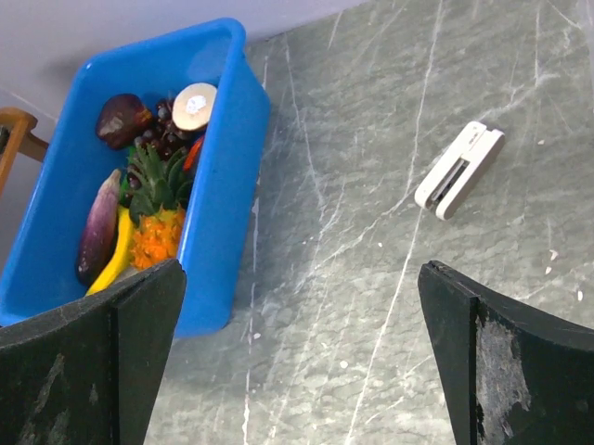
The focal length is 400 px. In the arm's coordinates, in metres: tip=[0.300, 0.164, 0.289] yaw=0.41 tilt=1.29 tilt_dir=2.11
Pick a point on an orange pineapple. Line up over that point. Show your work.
Orange pineapple: pixel (159, 203)
Going straight down, the gripper lands at: (437, 341)
Offset right in the image ≈ -0.288 m
Offset up in the image ≈ 0.162 m
Image right, in the arm's axes = (cos(yaw), sin(yaw)) = (cos(0.41), sin(0.41)) = (0.917, 0.399)
Image up, in the arm's axes = (-sin(yaw), cos(yaw)) = (-0.399, 0.917)
Move = offset right × image right + offset up × image up = -0.288 × (0.917, 0.399) + 0.162 × (-0.399, 0.917) = (-0.329, 0.034) m
New position = tip + move = (0.300, 0.164) + (-0.329, 0.034) = (-0.029, 0.198) m
Length of the move = √((-0.329)² + 0.034²) = 0.331 m
Already lined up (within 0.02 m)? 0.331 ≥ 0.02, so no
